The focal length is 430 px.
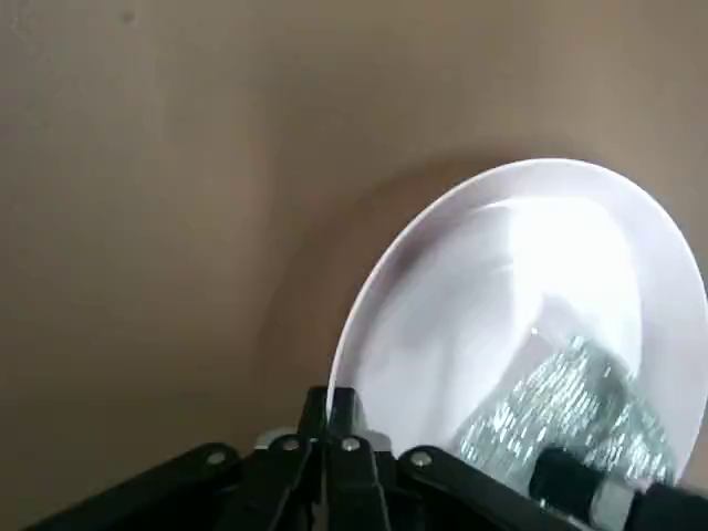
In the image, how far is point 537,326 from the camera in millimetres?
193

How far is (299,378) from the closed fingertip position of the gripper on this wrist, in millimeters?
17

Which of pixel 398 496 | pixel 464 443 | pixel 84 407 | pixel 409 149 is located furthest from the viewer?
pixel 464 443

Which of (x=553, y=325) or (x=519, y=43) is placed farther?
(x=553, y=325)

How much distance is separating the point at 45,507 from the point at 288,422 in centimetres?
8.0

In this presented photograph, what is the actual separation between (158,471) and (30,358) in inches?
2.68

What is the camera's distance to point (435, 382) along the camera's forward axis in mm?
178

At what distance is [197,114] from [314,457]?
112 mm

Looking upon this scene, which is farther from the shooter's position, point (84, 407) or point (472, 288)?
point (472, 288)

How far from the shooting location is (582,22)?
182 millimetres

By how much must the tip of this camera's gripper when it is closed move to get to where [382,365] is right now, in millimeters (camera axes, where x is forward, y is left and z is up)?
(12, -18, 14)

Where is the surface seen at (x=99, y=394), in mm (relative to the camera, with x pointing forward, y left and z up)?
(139, 84, -40)

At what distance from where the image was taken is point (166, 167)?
5.46 inches

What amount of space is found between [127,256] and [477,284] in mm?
132

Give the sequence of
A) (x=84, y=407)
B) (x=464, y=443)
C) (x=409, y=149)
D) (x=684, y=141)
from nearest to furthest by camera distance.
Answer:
(x=84, y=407) → (x=409, y=149) → (x=464, y=443) → (x=684, y=141)

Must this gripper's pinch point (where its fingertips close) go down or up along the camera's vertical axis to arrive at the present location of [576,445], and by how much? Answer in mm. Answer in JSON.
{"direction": "down", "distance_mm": 32}

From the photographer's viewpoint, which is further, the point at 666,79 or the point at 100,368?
the point at 666,79

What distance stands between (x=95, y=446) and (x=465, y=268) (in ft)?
0.486

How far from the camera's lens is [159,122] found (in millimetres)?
137

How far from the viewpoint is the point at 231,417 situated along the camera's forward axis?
15.3 cm

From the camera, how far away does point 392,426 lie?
0.560 feet

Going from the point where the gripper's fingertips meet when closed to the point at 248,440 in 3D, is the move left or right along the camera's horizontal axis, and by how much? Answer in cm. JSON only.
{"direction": "left", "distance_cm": 3.1}

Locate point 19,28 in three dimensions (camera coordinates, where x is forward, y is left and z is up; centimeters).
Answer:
(12.4, 9.7, 7.0)

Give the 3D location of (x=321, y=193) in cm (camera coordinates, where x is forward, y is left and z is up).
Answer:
(15.5, 1.2, 2.8)

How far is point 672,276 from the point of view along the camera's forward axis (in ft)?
0.652

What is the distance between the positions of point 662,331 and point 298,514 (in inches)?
7.75

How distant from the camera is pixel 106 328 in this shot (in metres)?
0.138
